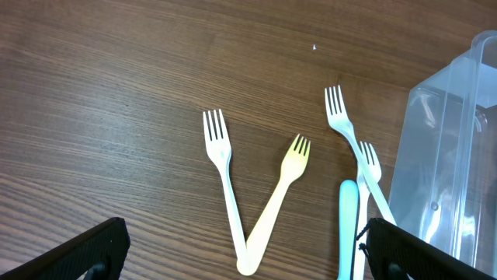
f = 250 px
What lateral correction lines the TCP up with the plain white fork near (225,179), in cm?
left: 2.4

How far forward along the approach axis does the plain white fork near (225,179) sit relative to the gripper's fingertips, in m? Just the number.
0.147

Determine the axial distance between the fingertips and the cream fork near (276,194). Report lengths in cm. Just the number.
14.8

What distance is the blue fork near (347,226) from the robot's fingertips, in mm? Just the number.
212

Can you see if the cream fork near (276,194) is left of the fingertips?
No

